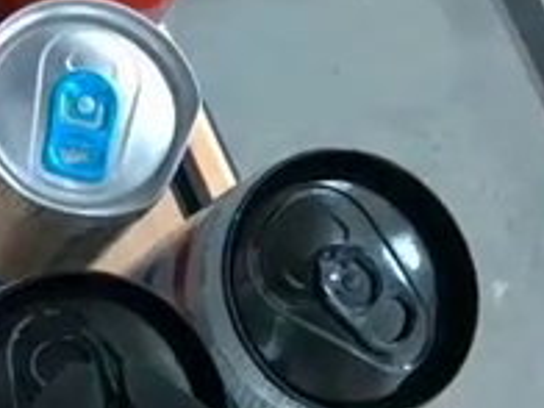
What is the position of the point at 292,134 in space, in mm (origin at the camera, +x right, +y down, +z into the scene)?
(23, -103, 1416)

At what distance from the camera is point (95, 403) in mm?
89

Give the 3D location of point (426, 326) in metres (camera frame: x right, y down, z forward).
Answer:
(0.029, 0.024, 0.188)

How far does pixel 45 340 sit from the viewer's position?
0.513 feet

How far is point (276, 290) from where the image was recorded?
17.8cm

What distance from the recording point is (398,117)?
4.933 ft

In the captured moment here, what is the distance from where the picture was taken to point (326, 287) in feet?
0.595

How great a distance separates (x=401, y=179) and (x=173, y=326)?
5.8 centimetres

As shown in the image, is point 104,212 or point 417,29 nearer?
point 104,212

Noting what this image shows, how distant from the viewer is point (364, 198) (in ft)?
0.630

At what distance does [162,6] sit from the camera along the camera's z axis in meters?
0.243

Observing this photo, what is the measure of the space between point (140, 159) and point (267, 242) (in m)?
0.036

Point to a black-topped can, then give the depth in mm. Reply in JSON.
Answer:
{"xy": [348, 292], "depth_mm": 183}

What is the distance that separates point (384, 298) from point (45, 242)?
7.4 cm

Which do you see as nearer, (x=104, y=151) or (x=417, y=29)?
(x=104, y=151)

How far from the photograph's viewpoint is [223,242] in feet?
0.580

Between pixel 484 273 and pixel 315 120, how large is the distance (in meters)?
0.345
